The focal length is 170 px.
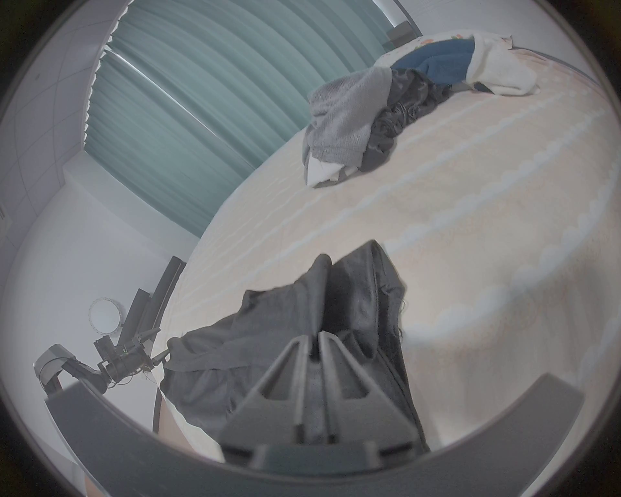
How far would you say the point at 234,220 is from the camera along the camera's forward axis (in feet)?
2.109

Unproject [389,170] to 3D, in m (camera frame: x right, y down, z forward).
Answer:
(0.107, -0.106, 0.200)

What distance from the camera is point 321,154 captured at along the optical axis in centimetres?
22.9

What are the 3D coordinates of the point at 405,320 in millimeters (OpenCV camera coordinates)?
(68, 51, 104)

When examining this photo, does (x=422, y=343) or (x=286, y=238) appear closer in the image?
(x=422, y=343)

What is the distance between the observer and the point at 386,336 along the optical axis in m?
0.102

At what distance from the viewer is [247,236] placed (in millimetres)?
418

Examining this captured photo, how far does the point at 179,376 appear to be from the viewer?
0.239m

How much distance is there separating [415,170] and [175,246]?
2815 mm

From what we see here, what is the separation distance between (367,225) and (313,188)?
173 mm

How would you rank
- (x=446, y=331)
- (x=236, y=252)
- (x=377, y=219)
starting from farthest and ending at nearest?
(x=236, y=252), (x=377, y=219), (x=446, y=331)

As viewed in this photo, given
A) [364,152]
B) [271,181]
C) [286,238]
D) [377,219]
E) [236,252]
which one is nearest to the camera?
[377,219]

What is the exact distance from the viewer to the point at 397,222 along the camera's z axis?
0.497 feet

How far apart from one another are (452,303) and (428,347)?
0.108ft

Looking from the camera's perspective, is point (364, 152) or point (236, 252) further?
point (236, 252)

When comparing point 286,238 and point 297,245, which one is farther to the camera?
point 286,238

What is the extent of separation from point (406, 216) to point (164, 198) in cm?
263.0

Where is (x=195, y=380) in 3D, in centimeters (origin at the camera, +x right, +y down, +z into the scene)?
(-20.8, 23.8, 21.7)

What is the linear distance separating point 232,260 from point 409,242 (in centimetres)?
38.6

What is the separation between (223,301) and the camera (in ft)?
1.034

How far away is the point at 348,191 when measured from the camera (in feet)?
0.771

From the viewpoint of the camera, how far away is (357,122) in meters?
0.201

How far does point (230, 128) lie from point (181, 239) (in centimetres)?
180.8
